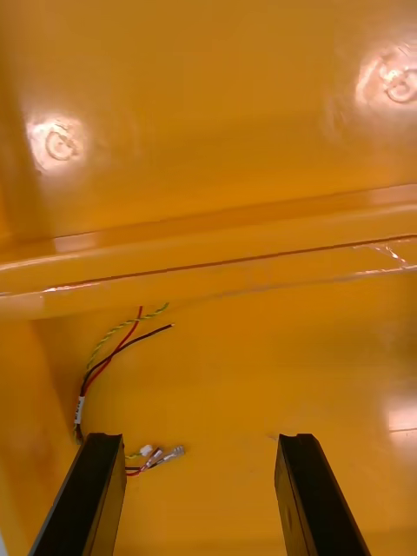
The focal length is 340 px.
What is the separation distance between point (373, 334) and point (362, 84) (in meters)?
0.158

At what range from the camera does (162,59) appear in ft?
0.654

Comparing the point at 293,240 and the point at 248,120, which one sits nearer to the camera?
the point at 293,240

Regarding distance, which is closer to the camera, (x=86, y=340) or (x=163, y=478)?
(x=86, y=340)

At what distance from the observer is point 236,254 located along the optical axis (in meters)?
0.161

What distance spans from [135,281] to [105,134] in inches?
4.13

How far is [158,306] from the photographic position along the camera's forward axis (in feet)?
0.769

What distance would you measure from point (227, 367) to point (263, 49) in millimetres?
202

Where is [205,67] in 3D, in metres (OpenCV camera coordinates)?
(0.003, -0.123, 0.199)

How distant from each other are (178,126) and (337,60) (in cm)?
9.9

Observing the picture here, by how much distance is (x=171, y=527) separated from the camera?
0.915 feet

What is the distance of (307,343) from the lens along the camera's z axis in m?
0.236

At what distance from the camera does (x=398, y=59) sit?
194mm

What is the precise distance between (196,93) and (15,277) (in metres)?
0.146

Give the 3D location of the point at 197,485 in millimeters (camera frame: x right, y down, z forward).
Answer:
(-3, 163, 267)

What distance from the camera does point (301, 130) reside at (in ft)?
0.673

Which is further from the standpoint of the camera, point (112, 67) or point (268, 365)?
point (268, 365)

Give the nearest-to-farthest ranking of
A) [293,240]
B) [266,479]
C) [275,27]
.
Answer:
[293,240] → [275,27] → [266,479]

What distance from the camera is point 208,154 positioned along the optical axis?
0.211 m

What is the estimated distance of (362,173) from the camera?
0.209 m

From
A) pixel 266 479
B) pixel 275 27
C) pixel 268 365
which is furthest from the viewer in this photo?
pixel 266 479

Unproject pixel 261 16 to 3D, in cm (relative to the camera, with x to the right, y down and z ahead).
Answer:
(3.4, -14.8, 19.2)

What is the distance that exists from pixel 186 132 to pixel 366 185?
0.116m
